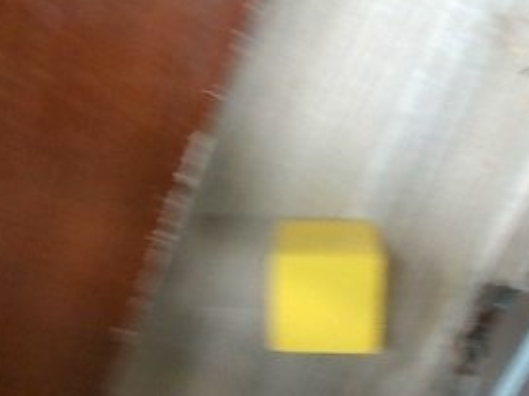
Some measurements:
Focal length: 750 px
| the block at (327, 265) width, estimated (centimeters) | 5.2 |
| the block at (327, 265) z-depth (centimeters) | 33.2 |
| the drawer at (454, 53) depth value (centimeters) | 35.5 |
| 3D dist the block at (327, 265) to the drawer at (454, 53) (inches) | 4.7 |
